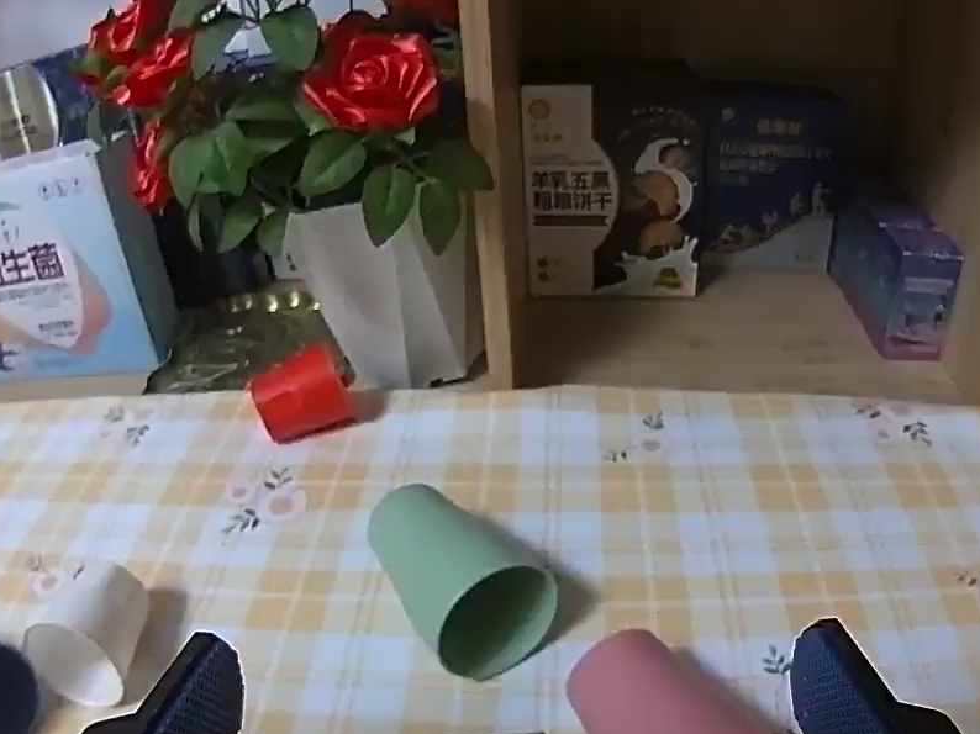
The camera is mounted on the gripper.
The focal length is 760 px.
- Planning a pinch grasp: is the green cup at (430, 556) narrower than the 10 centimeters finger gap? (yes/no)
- yes
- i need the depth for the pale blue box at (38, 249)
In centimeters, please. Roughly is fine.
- 63 centimeters
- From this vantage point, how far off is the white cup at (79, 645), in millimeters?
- 352 millimeters
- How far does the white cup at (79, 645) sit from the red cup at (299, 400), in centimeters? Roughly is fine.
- 25 centimeters
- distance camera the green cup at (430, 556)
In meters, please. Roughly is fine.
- 0.38 meters
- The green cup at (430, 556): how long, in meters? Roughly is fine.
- 0.12 meters
